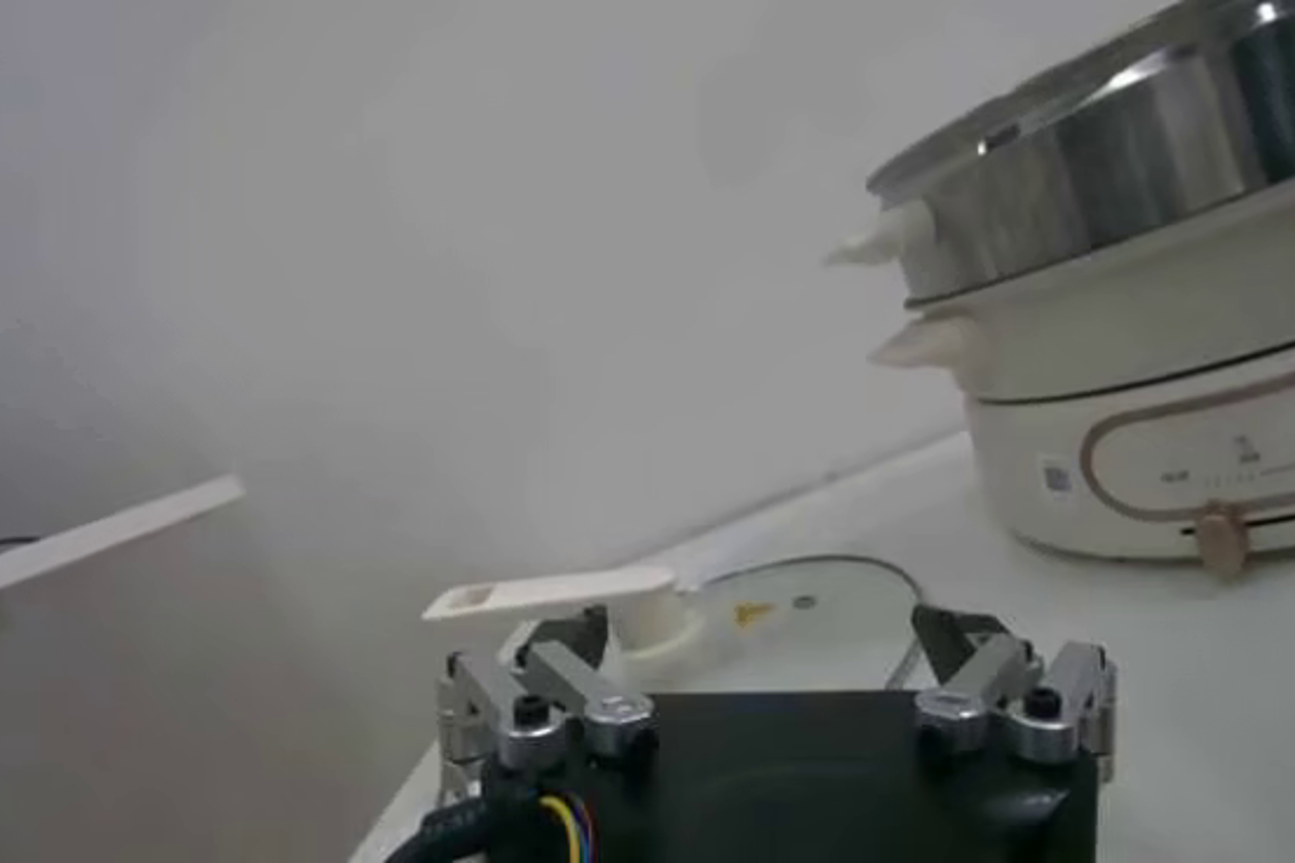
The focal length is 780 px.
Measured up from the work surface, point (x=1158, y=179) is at 166 mm.
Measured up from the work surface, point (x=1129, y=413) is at 79 mm.
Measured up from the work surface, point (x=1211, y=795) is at 0 mm.
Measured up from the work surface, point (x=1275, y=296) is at 110 mm.
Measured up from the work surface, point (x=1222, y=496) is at 40 mm.
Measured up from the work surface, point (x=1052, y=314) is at 128 mm.
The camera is 180 mm above the work surface.
